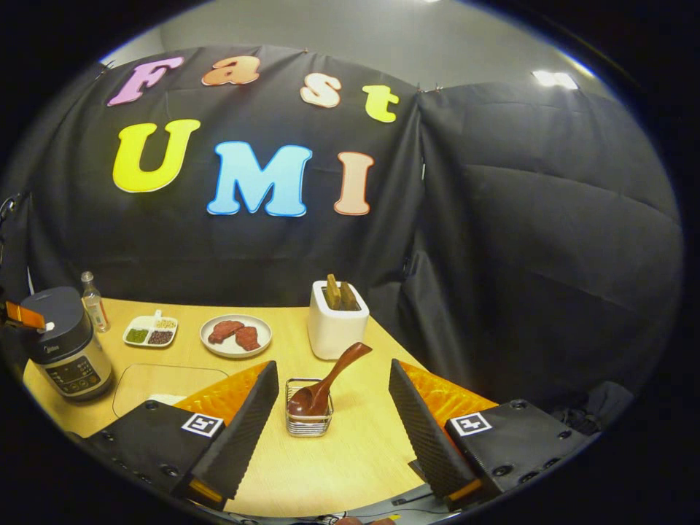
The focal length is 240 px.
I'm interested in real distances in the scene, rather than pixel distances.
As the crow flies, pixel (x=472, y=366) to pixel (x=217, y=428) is 106 cm.
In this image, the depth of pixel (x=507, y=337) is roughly 72 cm.
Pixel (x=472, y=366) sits 82 cm from the camera.
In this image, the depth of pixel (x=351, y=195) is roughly 96 cm.
